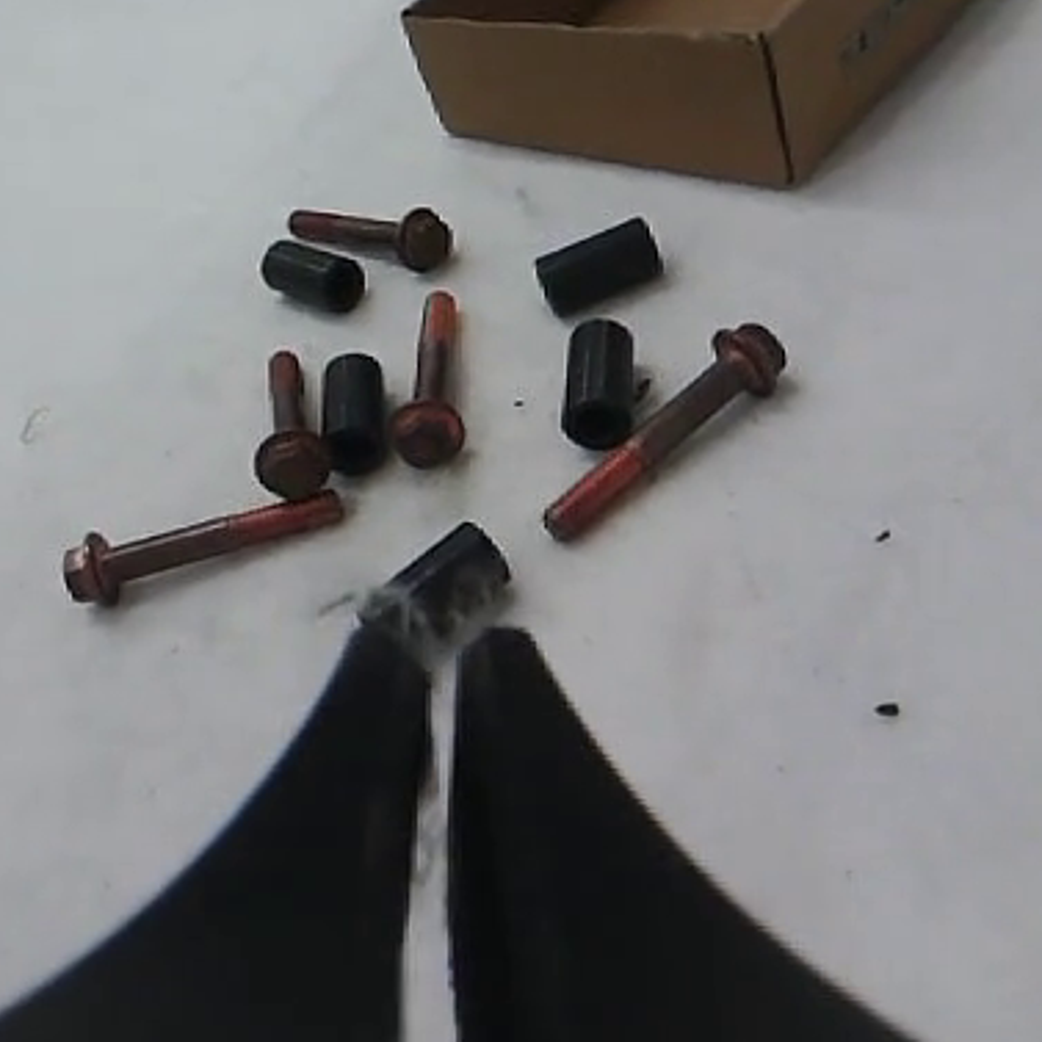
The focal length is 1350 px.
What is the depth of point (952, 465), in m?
0.311
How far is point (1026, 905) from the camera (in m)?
0.233
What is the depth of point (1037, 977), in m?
0.224
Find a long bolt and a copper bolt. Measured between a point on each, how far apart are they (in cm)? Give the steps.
Long bolt: pixel (747, 357), depth: about 34.2 cm
Copper bolt: pixel (294, 462), depth: about 35.7 cm
Difference across the image: about 11.9 cm
Depth difference = 35.7 - 34.2 = 1.5 cm
Straight-line distance = sqrt(difference across the image^2 + depth difference^2) = sqrt(11.9^2 + 1.5^2) = 12.0 cm
